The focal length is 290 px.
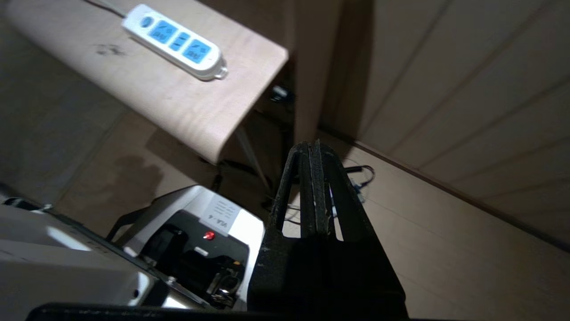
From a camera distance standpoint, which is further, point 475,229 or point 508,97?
point 475,229

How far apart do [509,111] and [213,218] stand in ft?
2.59

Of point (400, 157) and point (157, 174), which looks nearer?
point (400, 157)

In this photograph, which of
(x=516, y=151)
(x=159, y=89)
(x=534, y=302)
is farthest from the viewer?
(x=534, y=302)

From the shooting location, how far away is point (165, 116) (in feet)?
1.41

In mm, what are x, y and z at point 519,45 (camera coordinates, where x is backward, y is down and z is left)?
(-418, -171, -344)

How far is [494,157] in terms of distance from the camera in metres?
0.69

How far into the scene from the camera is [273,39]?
45.4 centimetres

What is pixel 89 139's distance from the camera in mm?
1277

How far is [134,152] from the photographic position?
123.8cm

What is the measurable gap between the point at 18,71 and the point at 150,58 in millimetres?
1491

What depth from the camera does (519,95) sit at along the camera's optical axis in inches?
19.39

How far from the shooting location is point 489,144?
65.2 centimetres

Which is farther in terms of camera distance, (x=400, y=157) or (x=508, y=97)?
(x=400, y=157)

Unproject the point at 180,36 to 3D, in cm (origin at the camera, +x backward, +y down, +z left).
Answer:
(-43.6, -19.0, 16.1)

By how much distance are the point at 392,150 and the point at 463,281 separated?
53.1 cm

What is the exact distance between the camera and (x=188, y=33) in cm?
44.1

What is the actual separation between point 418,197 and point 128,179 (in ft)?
3.88

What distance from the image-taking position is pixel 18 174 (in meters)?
1.25

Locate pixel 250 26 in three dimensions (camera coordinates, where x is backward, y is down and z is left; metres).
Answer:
(-0.466, -0.219, 0.057)

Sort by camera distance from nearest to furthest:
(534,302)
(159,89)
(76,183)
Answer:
1. (159,89)
2. (534,302)
3. (76,183)

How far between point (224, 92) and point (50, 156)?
127.7cm

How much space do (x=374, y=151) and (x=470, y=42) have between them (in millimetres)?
649
